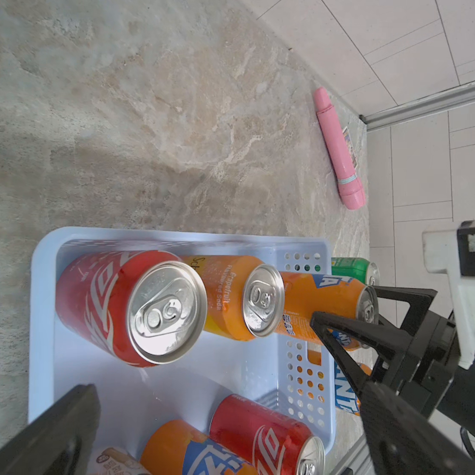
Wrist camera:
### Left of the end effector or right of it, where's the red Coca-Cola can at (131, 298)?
Left, judging by the image.

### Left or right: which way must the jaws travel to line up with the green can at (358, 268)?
right

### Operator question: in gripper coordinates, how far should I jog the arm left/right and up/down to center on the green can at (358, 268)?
It's 175 mm right and 131 mm down in the gripper's frame.

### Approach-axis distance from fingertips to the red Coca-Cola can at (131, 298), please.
Around 53 mm forward.

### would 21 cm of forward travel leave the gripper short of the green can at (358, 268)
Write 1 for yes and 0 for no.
1

